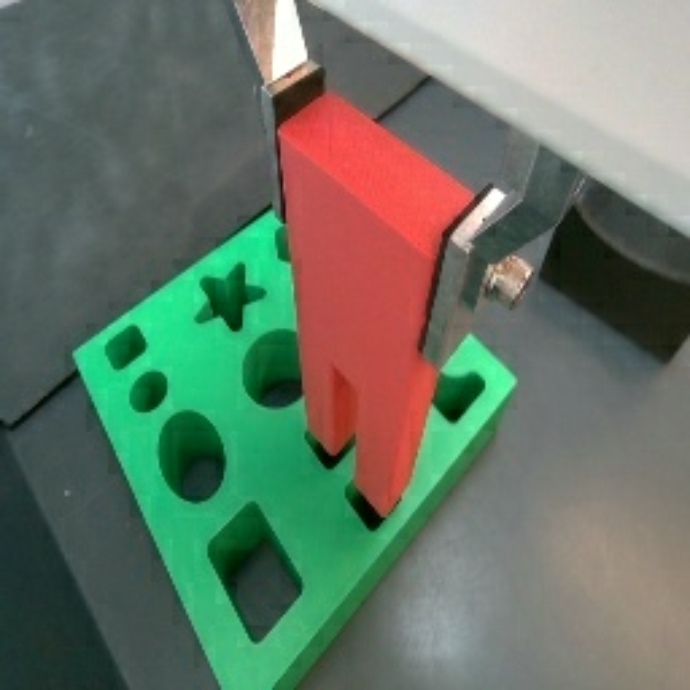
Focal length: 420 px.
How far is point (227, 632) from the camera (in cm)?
22.4
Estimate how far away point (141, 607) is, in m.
0.28
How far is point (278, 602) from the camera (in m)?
0.28
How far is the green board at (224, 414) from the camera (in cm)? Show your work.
Physical span: about 24.4 cm
Opposite edges: (112, 324), (396, 551)
Span in pixels = sqrt((396 - 112)^2 + (551 - 324)^2) = 364 px
Depth = focal length * physical span / span in pixels = 420 * 24.4 / 364 = 28.2 cm
